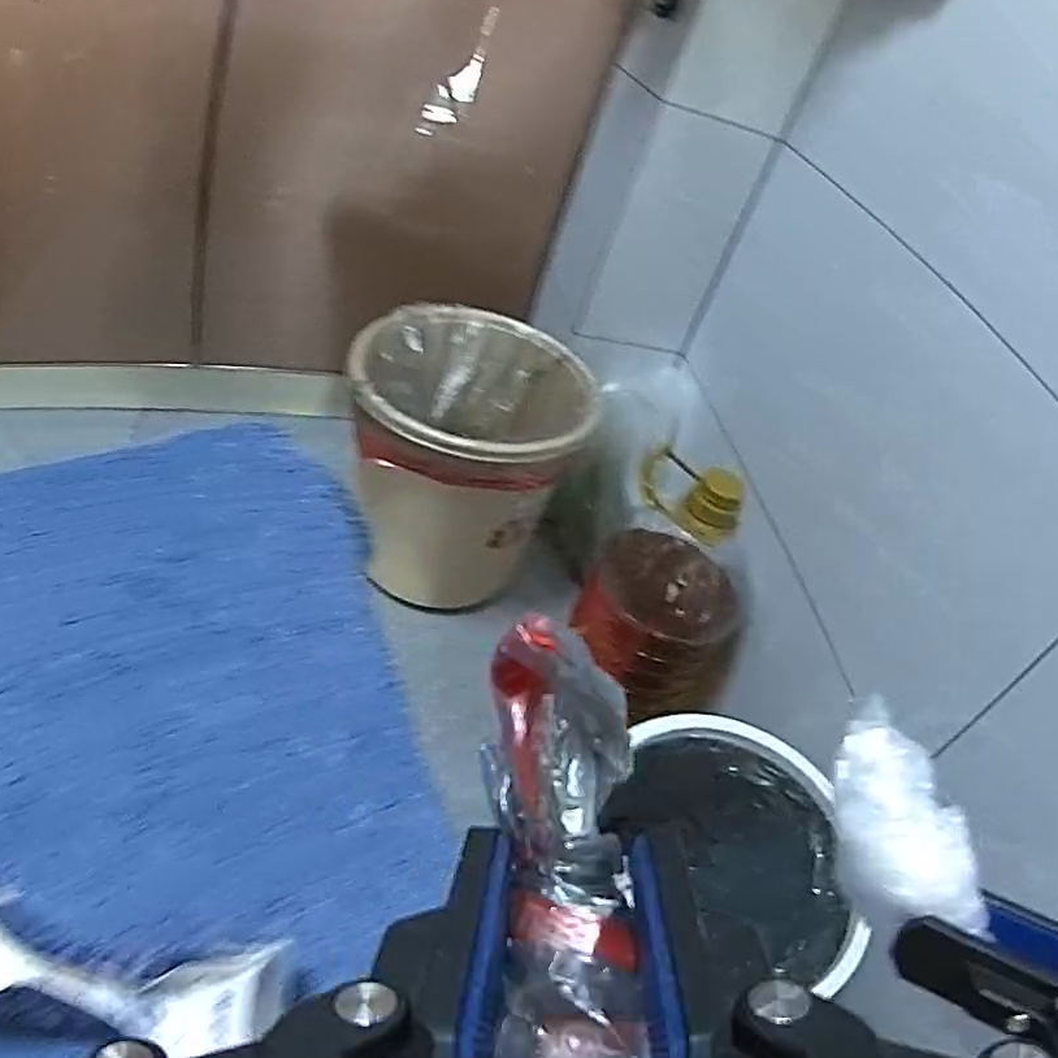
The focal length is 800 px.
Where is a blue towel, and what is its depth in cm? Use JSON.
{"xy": [126, 666], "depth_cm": 28.0}
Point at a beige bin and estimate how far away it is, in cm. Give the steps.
Position in the image: (472, 408)
Edge pixels: (467, 308), (490, 597)
Span in pixels = √((490 - 467)² + (597 - 308)²) = 290 px
Real span ≈ 34.8 cm
Distance from the camera = focal length · real span / span in pixels = 800 · 34.8 / 290 = 96.0 cm
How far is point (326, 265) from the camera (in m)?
0.913
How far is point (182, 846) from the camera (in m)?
0.247
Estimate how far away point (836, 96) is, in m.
0.623
